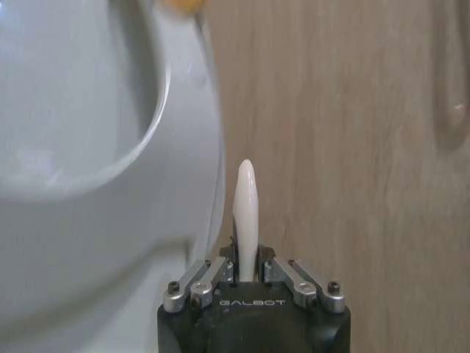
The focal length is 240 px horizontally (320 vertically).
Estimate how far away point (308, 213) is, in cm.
46.7
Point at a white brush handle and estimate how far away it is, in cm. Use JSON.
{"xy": [245, 201], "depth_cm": 17.6}
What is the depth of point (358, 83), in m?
0.44
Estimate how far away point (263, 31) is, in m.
0.54
